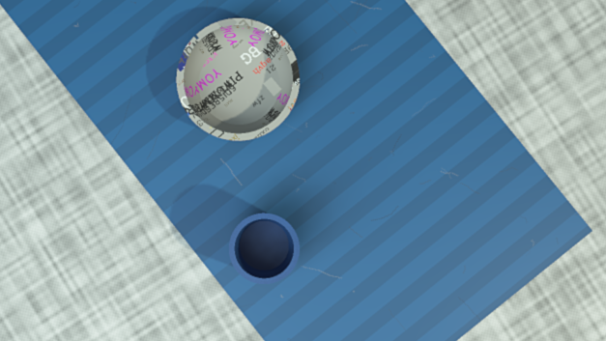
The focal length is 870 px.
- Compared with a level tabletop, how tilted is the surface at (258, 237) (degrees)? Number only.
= 0
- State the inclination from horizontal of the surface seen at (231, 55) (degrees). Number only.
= 0
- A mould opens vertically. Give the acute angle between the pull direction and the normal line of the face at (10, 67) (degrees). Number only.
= 0
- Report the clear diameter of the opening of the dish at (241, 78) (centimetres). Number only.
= 6.6
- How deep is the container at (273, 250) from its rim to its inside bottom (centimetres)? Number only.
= 4.5
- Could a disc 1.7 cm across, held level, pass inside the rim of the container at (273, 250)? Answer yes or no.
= Yes
